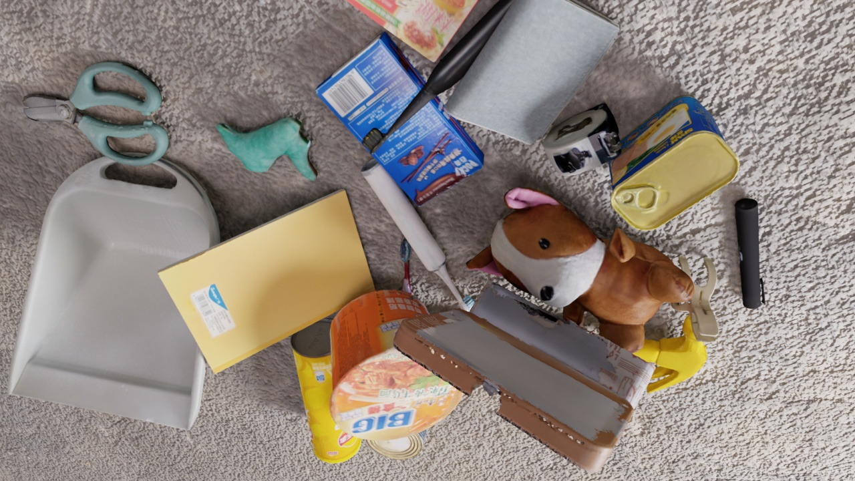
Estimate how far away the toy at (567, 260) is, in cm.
61.3
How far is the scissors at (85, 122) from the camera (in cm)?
66.0
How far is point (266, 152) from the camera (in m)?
0.62
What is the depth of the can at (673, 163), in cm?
54.2
